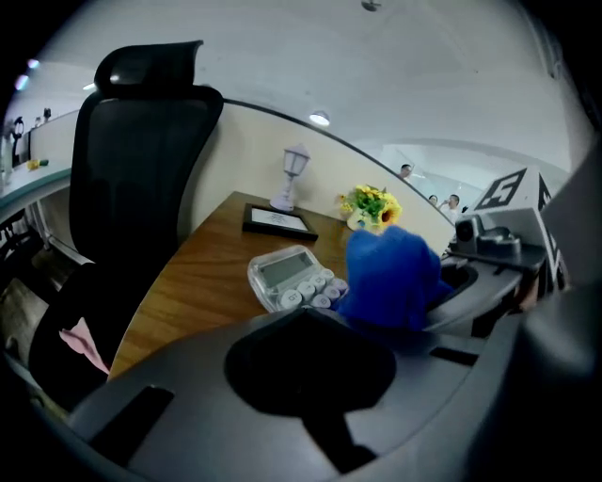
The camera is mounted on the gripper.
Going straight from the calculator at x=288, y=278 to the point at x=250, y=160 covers 40.1 cm.
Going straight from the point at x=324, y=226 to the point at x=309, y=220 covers 4.6 cm.
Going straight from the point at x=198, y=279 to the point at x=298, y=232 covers 19.7 cm.
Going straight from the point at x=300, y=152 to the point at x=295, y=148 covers 1.8 cm.
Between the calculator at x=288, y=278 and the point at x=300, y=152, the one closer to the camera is the calculator at x=288, y=278.
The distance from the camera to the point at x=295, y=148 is 33.7 cm.
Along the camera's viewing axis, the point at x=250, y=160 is 39.0 cm out.
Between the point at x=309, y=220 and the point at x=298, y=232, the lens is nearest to the point at x=298, y=232.
